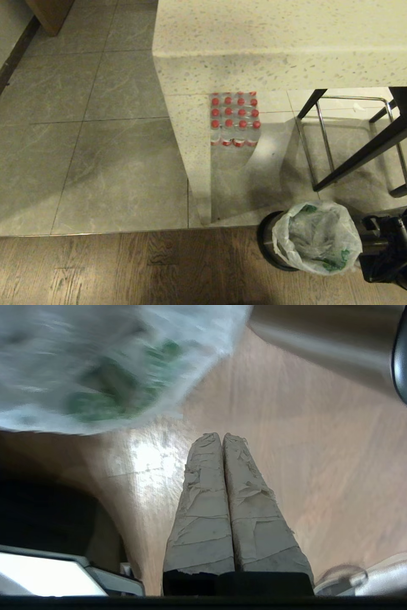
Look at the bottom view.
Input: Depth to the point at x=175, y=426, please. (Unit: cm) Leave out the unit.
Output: 55.3
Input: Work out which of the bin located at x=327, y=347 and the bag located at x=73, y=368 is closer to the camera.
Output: bag
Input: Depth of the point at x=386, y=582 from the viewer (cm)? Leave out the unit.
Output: 106.0
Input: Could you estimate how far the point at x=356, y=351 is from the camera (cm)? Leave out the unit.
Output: 27.3
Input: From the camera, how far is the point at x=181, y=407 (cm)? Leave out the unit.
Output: 53.5
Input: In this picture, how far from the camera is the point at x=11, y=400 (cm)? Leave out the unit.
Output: 17.1
